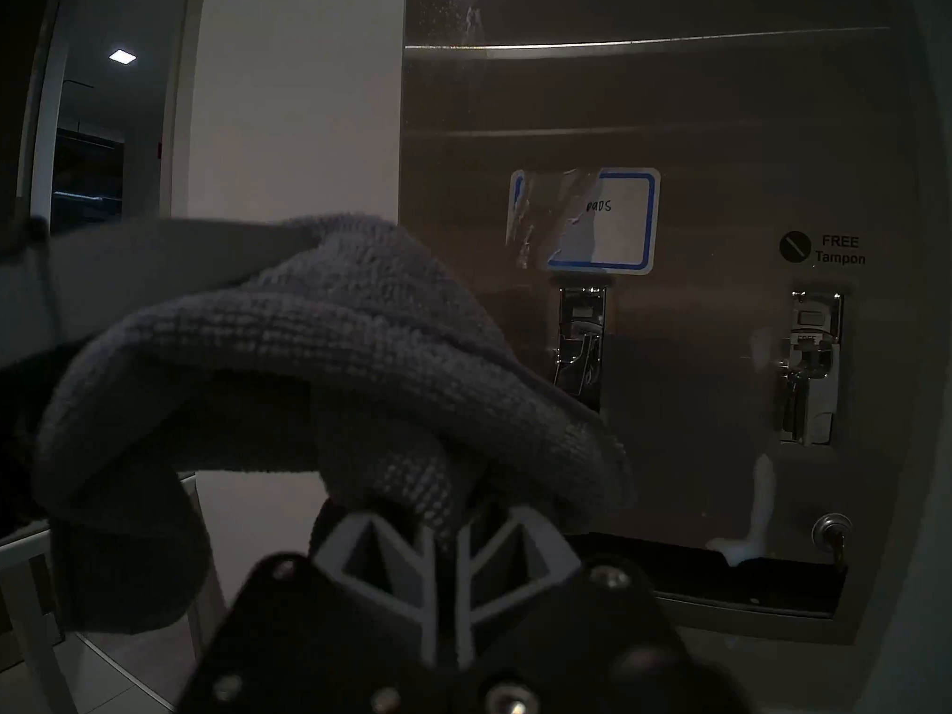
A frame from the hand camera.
how wide would u say the label at column 610, row 230 is
Use mm.
47 mm
Estimate how far from the lens the grey terry cloth is. Use mm.
90 mm
Depth reading at the label at column 610, row 230, in mm?
252 mm
